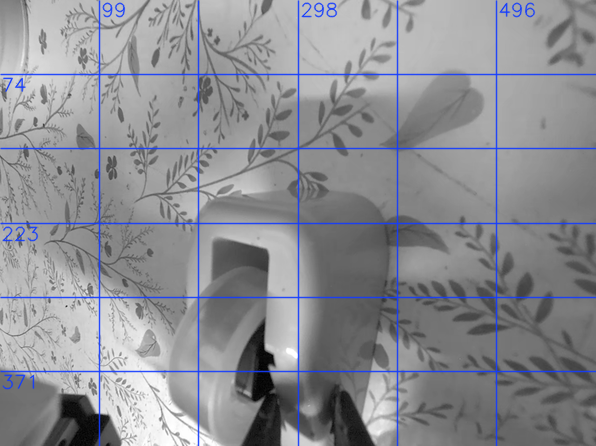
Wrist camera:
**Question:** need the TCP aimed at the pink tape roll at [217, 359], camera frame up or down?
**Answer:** up

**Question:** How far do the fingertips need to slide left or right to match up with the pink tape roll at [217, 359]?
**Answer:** 3 centimetres to the left

